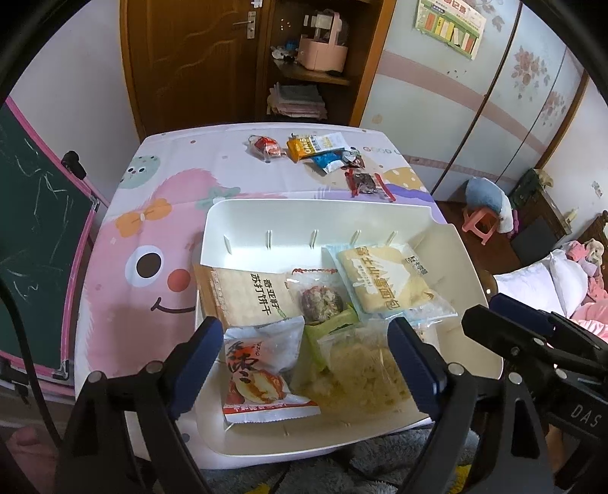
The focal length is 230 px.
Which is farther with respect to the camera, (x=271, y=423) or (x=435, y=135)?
(x=435, y=135)

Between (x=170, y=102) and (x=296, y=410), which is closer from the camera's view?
(x=296, y=410)

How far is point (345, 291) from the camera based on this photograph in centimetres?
26.2

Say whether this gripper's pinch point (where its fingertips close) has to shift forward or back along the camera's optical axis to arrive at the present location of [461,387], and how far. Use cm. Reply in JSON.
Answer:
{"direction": "back", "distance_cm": 7.5}

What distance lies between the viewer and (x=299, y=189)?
0.392m

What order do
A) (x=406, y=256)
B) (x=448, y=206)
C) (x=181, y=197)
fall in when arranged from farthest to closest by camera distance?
(x=448, y=206) → (x=181, y=197) → (x=406, y=256)

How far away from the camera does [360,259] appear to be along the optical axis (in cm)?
28.4

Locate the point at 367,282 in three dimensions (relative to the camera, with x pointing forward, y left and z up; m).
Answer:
(0.250, -0.072, -0.027)

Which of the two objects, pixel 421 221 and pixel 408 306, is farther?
pixel 421 221

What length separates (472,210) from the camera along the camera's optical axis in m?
1.335

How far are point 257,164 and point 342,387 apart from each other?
394mm

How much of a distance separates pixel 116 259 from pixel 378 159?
21.98 inches

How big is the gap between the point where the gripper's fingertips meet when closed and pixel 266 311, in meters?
0.095

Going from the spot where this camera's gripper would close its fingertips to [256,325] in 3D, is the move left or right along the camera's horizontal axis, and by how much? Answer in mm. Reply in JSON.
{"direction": "left", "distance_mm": 40}

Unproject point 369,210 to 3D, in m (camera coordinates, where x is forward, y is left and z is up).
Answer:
(0.280, -0.084, 0.060)

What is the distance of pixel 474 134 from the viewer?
99.1 centimetres

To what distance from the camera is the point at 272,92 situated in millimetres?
1113

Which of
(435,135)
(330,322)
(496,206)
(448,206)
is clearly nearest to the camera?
(330,322)

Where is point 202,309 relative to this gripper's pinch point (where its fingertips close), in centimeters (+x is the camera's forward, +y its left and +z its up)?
(4.9, 8.3, -0.8)

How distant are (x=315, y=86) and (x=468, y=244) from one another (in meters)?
1.463

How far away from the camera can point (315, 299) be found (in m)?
0.255

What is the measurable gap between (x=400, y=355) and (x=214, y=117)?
1.689m

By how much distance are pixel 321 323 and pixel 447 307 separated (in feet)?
0.502

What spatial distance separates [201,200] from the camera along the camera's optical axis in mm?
352

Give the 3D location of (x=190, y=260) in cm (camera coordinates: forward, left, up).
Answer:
(29.4, 15.3, -0.3)

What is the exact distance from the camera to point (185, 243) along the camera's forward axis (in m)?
0.307

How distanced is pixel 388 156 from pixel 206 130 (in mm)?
452
